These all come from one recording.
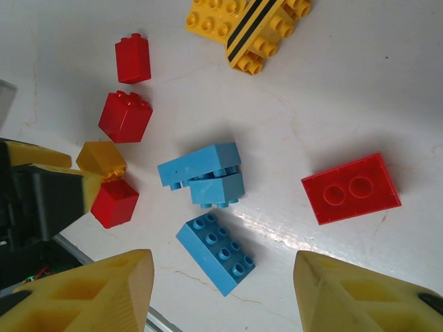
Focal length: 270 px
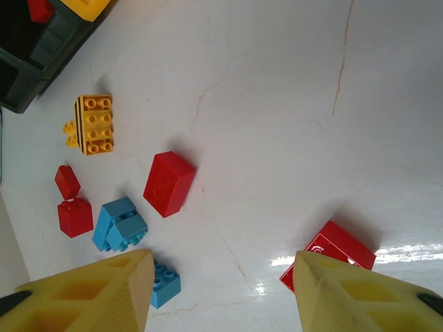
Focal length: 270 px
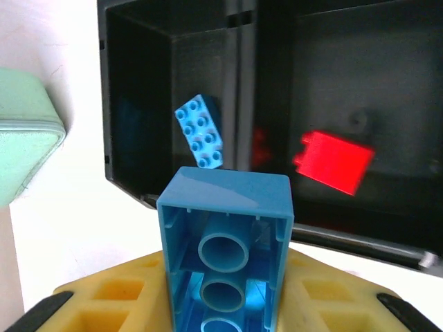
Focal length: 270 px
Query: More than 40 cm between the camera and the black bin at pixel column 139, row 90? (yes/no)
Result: no
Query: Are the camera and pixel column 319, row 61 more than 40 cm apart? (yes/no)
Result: no
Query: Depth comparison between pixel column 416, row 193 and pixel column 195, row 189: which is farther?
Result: pixel column 416, row 193
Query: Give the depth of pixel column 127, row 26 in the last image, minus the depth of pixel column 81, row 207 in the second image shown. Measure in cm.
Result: -14.5
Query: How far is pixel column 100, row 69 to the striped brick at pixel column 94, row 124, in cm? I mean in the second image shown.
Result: 6.2
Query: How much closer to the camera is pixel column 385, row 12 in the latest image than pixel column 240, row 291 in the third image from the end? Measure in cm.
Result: 6.2
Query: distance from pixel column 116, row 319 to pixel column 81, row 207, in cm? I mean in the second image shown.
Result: 34.3
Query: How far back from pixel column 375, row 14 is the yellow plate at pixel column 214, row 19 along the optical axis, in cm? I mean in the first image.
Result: 3.7
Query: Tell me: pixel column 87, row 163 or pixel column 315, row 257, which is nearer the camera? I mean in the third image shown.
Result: pixel column 315, row 257
